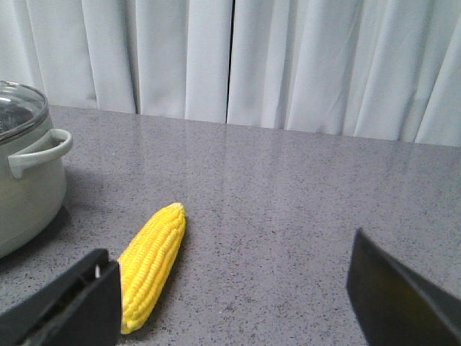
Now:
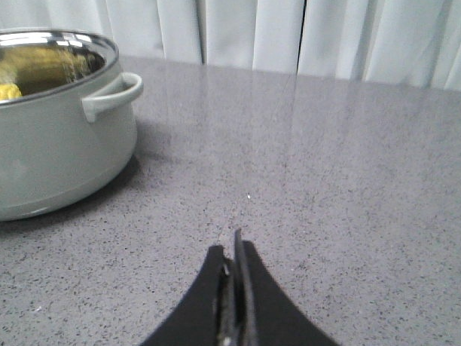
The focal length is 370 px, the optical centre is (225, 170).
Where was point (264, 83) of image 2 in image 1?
[196, 132]
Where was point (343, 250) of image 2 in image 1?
[266, 289]
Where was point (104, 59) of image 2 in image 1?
[33, 114]
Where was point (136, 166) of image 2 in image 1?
[66, 217]
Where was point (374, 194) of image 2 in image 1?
[294, 234]
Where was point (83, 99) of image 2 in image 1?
[9, 157]
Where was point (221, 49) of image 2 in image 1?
[155, 100]
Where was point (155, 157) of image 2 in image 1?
[85, 207]
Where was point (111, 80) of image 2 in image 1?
[40, 136]
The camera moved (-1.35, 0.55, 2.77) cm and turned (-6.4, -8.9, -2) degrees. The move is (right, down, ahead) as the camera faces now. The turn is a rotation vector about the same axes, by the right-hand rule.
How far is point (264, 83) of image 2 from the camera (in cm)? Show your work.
Same point in image 1: (196, 132)
Lens distortion: small
Corrected for the turn = (196, 132) rotated by (6.4, 8.9, 2) degrees = (256, 89)
Shift in x = 256 - 264 = -8 px, too small to triangulate
Depth: about 69.7 cm
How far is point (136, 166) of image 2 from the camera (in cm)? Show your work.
Same point in image 1: (66, 217)
Lens distortion: small
Corrected for the turn = (66, 217) rotated by (6.4, 8.9, 2) degrees = (130, 170)
Shift in x = 130 - 136 = -6 px, too small to triangulate
Depth: about 47.1 cm
